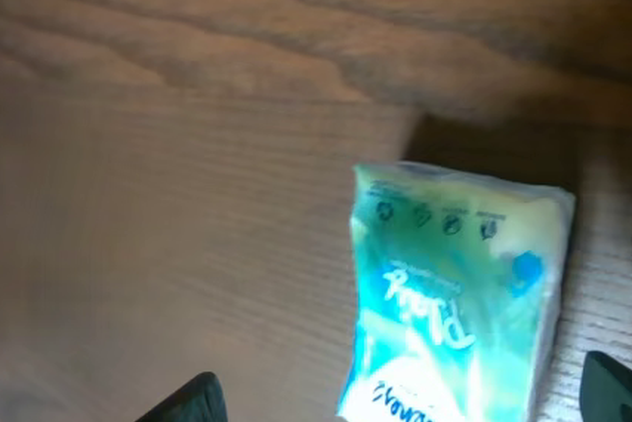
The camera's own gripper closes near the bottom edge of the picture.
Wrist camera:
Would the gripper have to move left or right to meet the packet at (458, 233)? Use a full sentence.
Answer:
Compared with the jaws, the packet at (458, 233) is off to the right.
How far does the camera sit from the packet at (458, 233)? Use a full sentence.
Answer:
The estimated depth of the packet at (458, 233) from the camera is 0.104 m.
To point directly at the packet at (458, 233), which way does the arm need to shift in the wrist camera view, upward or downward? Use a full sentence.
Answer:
To aim directly at the packet at (458, 233), the end effector must shift, in its own camera frame, up.
